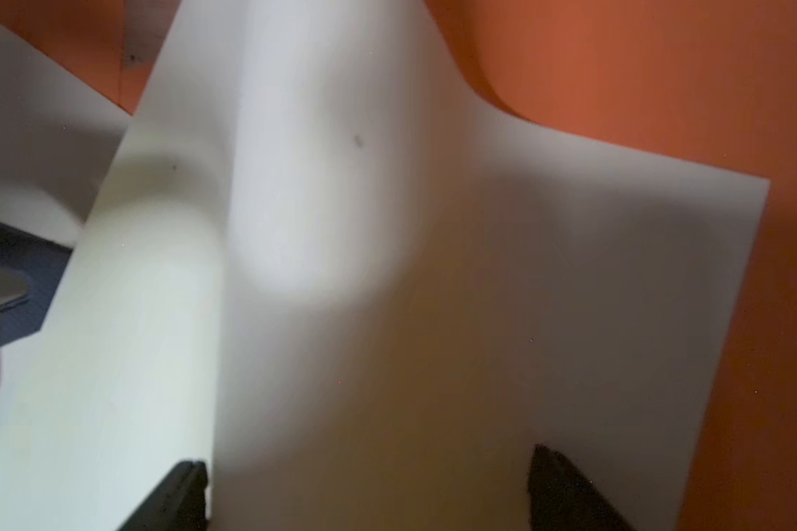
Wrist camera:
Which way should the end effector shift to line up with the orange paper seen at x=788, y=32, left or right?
The lateral correction needed for the orange paper seen at x=788, y=32 is to the right.
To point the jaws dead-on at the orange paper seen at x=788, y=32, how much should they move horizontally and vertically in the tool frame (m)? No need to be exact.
To line the gripper up with the orange paper seen at x=788, y=32 in its own frame, it should move 0.09 m to the right and 0.08 m up.
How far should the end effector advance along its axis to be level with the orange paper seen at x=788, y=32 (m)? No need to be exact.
The orange paper seen at x=788, y=32 lies ahead of the gripper tips, along the gripper axis, by 0.04 m.
